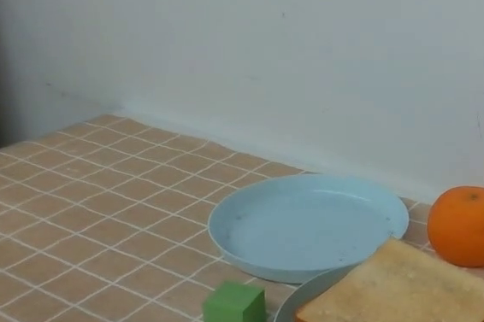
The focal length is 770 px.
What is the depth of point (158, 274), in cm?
68.7
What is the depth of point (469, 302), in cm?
55.2
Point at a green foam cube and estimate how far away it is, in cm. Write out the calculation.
Position in the image: (233, 307)
Opposite edges: (202, 308), (265, 321)
Size in the image = sqrt((265 - 202)**2 + (321 - 308)**2) = 64 px
Physical size ~ 5.0 cm
Depth = focal length * physical size / size in the image = 770 * 5.0 / 64 = 60.2 cm
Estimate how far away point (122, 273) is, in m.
0.692
